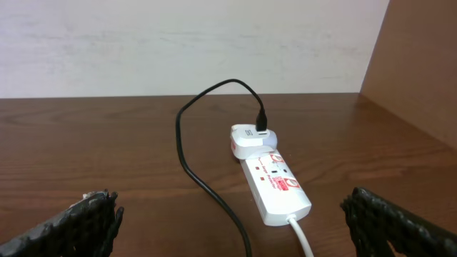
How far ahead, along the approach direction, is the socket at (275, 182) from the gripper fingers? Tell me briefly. Something like 0.185 meters.
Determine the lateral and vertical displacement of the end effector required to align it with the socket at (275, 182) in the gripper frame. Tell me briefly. It's 0.065 meters right and 0.128 meters down.
